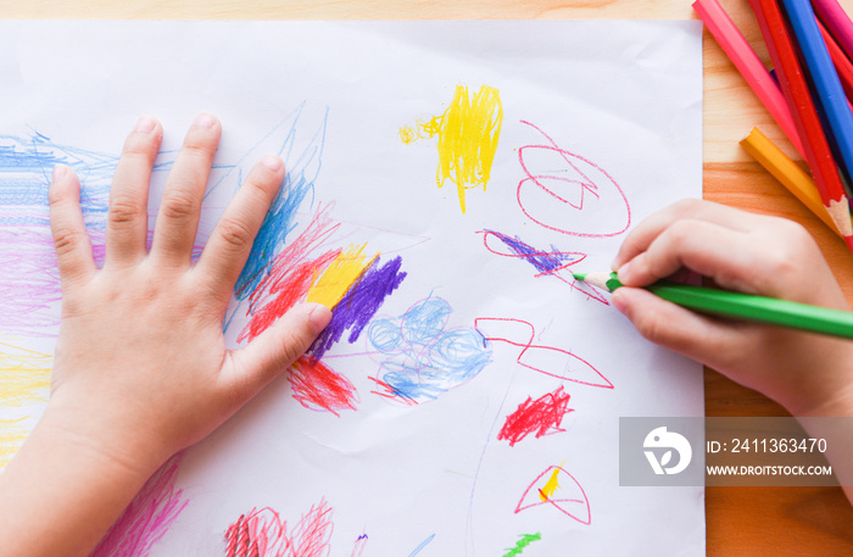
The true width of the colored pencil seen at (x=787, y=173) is 8 mm.
